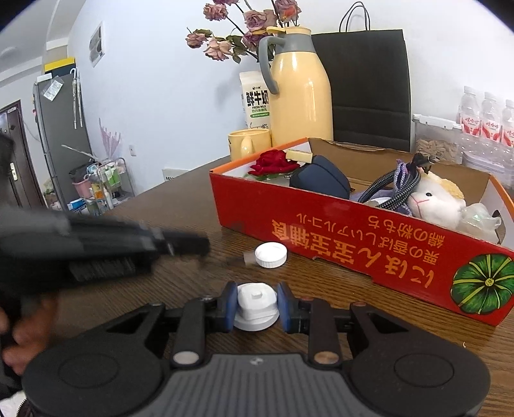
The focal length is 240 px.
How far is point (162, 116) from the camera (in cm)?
108.4
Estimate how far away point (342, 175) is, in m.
0.300
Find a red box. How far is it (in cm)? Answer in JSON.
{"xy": [459, 272], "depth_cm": 12.3}
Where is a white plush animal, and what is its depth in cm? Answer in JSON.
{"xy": [436, 201], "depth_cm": 17.5}
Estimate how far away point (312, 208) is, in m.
0.189
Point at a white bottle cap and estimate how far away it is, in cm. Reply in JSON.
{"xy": [272, 254], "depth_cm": 22.2}
